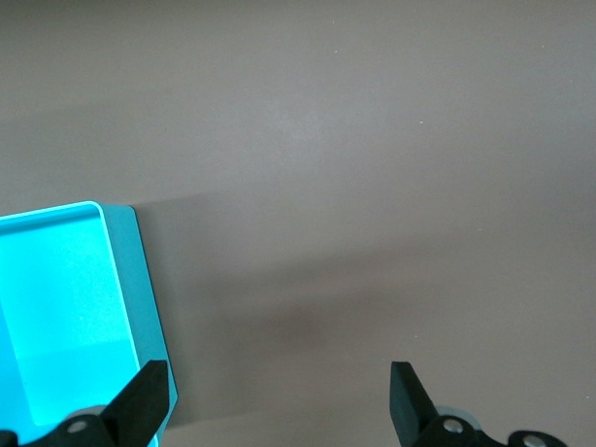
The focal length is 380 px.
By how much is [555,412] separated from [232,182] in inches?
23.03

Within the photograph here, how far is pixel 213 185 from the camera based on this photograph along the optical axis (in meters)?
0.522

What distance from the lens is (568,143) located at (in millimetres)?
509

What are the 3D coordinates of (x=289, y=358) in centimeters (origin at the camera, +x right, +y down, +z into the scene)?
(-1.2, 19.6, 54.7)

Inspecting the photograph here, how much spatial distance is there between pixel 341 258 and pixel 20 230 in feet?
1.472

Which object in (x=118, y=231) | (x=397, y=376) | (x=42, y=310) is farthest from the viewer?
(x=42, y=310)

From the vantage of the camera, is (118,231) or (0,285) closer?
(118,231)

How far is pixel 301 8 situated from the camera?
49.6 cm

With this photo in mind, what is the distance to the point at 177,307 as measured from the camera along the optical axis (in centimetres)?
54.1

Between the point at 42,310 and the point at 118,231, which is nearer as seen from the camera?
the point at 118,231

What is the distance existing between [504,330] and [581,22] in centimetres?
43.2

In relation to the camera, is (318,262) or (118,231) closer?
(118,231)

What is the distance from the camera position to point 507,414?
55.0 cm

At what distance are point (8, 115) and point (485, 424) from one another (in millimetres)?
810

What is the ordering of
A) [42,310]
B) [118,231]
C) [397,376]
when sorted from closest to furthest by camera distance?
[397,376]
[118,231]
[42,310]

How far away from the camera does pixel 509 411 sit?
1.804 ft

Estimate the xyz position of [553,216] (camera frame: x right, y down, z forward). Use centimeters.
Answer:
(36.1, -1.0, 52.0)

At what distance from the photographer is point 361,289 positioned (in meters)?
0.534

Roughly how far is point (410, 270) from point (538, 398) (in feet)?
0.914

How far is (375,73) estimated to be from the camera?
50.3cm

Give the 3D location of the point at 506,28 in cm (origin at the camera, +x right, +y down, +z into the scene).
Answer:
(27.8, -26.0, 49.4)

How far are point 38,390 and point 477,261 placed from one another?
65.8 centimetres

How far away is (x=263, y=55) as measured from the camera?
0.503 m
